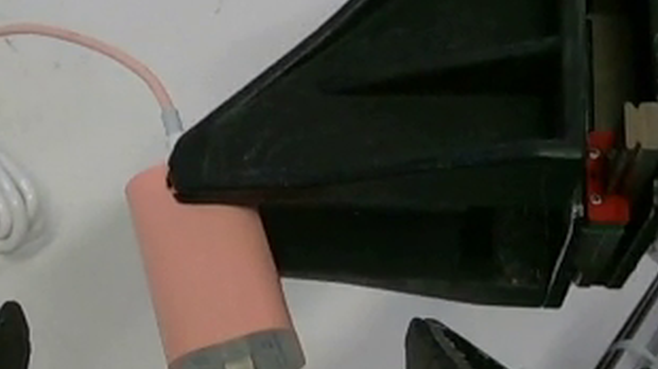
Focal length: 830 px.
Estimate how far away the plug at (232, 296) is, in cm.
17.0
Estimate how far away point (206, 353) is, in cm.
16.2
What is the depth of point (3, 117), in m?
0.452
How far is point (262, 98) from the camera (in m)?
0.171
